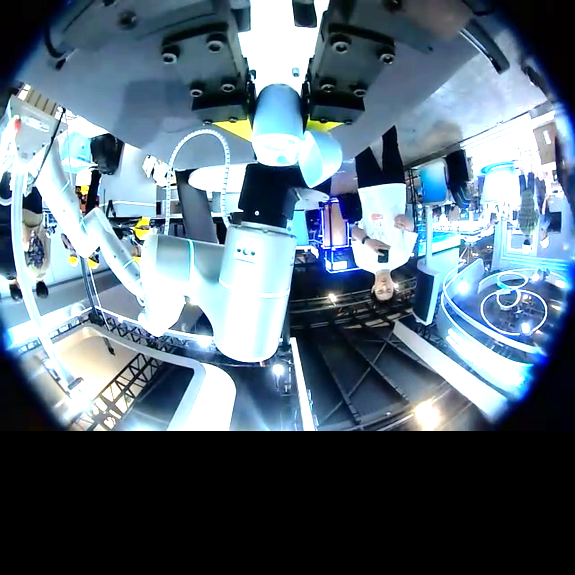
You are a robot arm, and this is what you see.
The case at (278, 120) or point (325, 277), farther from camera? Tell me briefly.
Comparing the case at (278, 120) with point (325, 277), the object at greater depth is point (325, 277).
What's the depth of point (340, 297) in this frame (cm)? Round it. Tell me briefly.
The estimated depth of point (340, 297) from the camera is 599 cm.
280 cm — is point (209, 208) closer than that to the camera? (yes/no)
Yes
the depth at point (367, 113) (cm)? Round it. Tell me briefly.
The estimated depth of point (367, 113) from the camera is 33 cm.
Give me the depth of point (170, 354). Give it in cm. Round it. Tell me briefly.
The depth of point (170, 354) is 170 cm.
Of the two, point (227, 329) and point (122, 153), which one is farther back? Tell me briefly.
Of the two, point (227, 329) and point (122, 153), the farther is point (122, 153).
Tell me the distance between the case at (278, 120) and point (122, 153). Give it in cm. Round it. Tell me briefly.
The case at (278, 120) and point (122, 153) are 223 cm apart.
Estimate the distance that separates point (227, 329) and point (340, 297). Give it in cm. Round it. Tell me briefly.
The 3D distance between point (227, 329) and point (340, 297) comes to 689 cm.
